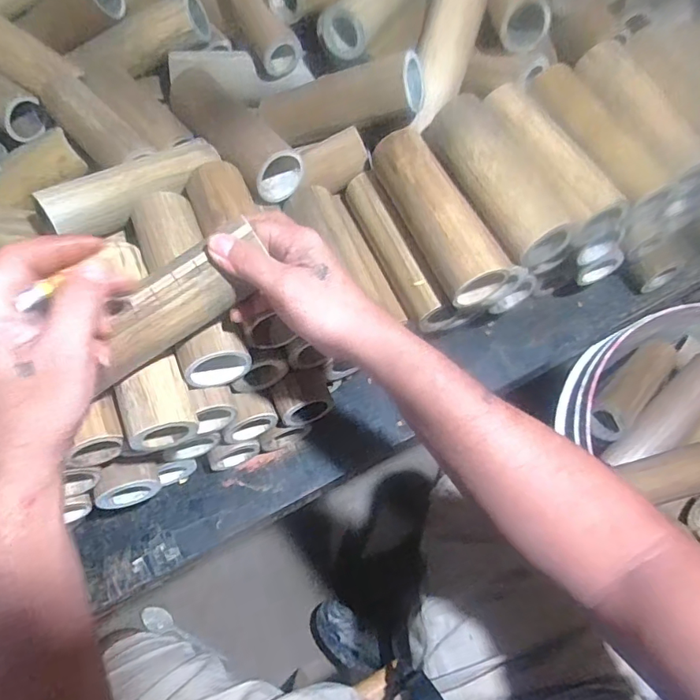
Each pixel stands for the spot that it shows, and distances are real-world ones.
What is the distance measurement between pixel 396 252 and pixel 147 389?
0.269 m

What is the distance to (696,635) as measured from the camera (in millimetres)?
264

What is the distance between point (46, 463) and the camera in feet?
0.855

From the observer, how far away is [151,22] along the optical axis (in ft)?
1.951

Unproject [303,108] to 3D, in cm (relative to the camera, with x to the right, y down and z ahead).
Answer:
(-5.2, -26.4, 57.4)

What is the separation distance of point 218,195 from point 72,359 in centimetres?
24.3

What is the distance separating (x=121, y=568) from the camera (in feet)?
1.621

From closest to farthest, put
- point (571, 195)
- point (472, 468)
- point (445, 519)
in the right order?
1. point (472, 468)
2. point (571, 195)
3. point (445, 519)

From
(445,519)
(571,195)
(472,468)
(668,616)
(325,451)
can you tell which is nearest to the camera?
(668,616)

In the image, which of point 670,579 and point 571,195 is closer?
point 670,579

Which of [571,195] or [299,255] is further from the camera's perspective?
[571,195]

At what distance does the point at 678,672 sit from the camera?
26.7 centimetres

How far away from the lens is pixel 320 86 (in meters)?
0.557

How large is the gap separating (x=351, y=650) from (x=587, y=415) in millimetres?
540

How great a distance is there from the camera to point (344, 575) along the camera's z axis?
3.358ft

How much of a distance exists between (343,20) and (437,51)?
104 millimetres

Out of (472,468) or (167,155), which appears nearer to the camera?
(472,468)

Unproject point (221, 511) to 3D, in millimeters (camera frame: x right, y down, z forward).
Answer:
(-134, 168, 519)

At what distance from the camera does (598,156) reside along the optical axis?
0.496 meters

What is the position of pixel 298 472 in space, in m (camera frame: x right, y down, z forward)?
(-0.056, 0.132, 0.540)

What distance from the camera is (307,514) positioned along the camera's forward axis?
105.2 cm

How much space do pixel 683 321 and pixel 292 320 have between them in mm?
572

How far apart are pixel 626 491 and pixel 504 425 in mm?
87
